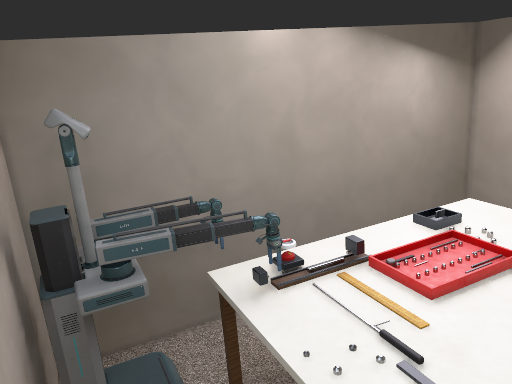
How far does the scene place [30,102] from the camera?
2302 millimetres

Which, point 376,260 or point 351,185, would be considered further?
point 351,185

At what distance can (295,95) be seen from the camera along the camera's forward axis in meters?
3.014

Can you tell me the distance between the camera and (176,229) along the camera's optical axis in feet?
6.185

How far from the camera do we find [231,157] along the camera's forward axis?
2.899 metres

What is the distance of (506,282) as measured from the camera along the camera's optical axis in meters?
1.881

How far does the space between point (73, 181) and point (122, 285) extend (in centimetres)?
49.6

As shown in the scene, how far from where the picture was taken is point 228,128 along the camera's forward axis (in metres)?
2.843

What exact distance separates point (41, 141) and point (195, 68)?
1.005 metres

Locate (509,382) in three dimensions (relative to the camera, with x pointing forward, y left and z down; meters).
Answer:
(1.313, -0.791, 0.595)

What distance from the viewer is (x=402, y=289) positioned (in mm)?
1893

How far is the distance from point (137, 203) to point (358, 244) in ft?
4.603

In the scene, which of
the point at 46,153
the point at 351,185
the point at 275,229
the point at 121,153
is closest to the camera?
the point at 275,229

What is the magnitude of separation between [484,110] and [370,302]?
8.995ft

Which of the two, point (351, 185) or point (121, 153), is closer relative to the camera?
point (121, 153)

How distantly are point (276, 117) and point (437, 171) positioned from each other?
1.757m

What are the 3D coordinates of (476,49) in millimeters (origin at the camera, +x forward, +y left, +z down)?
(3697, -1938, -1252)

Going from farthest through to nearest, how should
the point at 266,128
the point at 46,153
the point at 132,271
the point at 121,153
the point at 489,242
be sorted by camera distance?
the point at 266,128 > the point at 121,153 > the point at 46,153 > the point at 489,242 > the point at 132,271

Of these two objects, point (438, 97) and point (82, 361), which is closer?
point (82, 361)

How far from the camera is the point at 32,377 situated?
1.717 meters

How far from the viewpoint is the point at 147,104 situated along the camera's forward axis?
257.6 cm

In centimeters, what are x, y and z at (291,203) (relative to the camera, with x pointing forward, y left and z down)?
(319.9, -27.0, 8.7)

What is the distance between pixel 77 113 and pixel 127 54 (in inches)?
17.71
